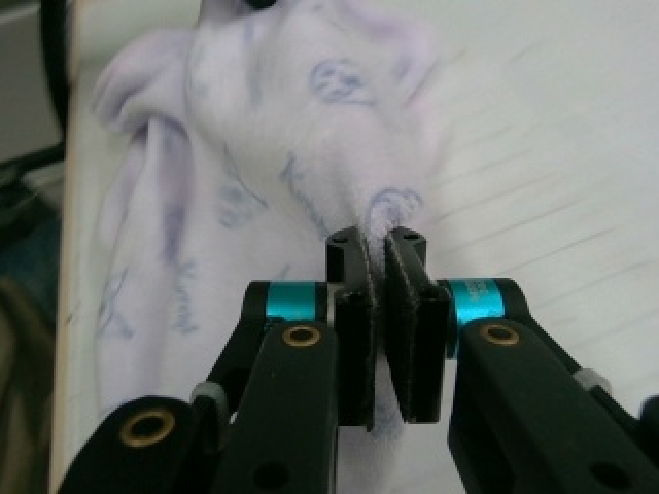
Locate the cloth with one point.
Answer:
(270,145)

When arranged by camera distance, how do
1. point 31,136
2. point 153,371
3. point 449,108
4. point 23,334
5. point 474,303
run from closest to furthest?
1. point 474,303
2. point 153,371
3. point 449,108
4. point 23,334
5. point 31,136

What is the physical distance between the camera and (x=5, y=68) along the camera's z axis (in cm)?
170.7

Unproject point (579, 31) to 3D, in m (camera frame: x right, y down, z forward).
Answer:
(0.155, -0.134, 0.278)

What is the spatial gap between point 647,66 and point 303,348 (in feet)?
0.918

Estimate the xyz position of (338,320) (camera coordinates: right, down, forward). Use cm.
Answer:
(0.2, 1.3, 8.2)

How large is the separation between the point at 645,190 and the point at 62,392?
27.2cm

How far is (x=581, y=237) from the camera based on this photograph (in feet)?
0.642

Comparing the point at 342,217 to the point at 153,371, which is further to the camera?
the point at 153,371

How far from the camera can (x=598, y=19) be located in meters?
0.283

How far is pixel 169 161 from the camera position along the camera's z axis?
0.236m

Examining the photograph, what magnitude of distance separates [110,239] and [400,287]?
0.192 metres

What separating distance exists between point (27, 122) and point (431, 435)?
5.585 feet

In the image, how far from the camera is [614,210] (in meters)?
0.201

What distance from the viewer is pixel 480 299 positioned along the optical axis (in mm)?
85

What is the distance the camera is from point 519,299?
8.5cm

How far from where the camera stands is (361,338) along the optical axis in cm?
8.3

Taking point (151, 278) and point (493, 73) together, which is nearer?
point (151, 278)
